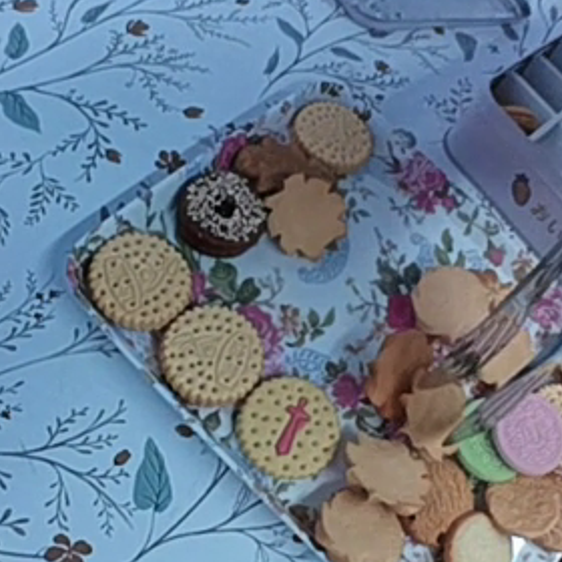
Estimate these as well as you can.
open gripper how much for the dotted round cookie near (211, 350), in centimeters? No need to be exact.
5cm
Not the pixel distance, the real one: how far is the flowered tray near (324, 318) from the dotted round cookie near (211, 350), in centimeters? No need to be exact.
7cm
